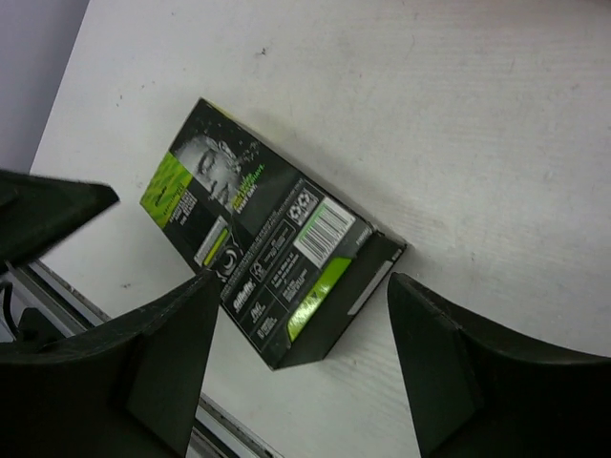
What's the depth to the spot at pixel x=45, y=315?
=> 17.6 inches
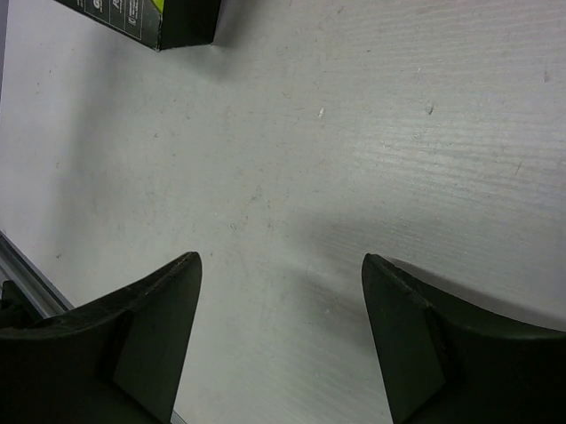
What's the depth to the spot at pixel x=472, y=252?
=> 5.2 inches
